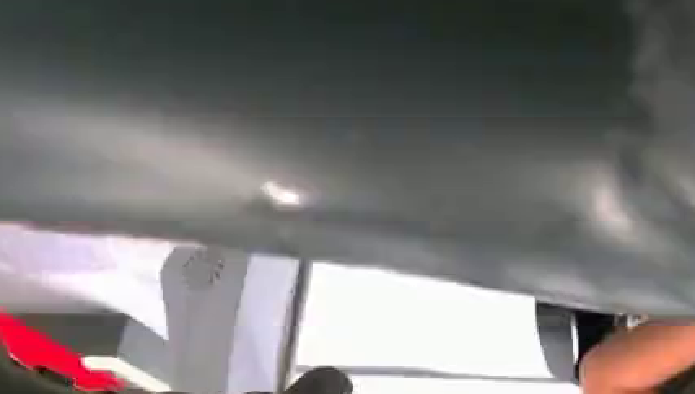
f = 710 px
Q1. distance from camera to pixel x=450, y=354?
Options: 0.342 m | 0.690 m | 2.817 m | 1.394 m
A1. 2.817 m

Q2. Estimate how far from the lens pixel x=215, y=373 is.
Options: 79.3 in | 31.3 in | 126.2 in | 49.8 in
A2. 49.8 in

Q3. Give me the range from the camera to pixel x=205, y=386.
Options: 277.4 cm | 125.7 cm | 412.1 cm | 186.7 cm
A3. 125.7 cm

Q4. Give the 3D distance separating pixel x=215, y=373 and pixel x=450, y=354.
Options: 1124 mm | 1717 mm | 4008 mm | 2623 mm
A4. 1717 mm

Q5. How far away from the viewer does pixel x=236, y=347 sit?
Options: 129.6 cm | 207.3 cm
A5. 129.6 cm

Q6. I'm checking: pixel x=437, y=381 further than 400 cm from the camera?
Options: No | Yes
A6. No

